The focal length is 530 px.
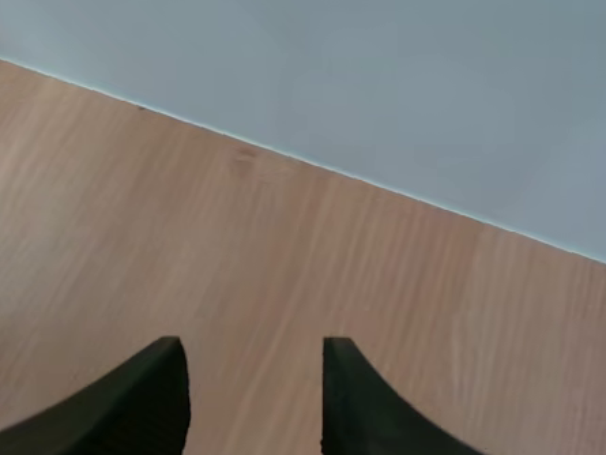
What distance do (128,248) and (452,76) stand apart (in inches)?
7.16

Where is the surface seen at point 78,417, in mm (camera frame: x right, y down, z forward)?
(-33, 28, 78)

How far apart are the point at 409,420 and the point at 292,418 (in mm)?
173

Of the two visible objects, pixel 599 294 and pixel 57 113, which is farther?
pixel 57 113

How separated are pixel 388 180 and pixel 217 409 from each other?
0.461 ft

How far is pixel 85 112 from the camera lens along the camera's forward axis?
0.310 meters

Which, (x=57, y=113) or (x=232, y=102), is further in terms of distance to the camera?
(x=57, y=113)

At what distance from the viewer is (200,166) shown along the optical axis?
29.3 centimetres

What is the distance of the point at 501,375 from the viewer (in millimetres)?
243

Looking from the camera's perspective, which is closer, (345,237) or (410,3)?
(410,3)

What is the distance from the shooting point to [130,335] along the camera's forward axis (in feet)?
0.846

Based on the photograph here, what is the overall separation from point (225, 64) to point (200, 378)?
144 millimetres

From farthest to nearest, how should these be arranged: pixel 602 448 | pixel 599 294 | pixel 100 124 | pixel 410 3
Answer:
pixel 100 124, pixel 599 294, pixel 602 448, pixel 410 3

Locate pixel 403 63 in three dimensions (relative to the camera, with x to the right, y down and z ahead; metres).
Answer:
(0.036, -0.059, 0.187)

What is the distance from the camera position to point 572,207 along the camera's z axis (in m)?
0.235

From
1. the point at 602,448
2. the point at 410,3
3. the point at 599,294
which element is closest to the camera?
the point at 410,3

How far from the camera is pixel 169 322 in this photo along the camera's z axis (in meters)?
0.260

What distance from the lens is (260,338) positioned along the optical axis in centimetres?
25.5

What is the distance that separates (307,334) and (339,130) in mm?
98

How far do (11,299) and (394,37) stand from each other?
223 mm

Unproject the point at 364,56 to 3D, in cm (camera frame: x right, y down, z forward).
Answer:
(2.2, -6.3, 19.2)

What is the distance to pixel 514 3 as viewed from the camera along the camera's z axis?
14.6cm

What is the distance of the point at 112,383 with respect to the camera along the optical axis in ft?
0.302
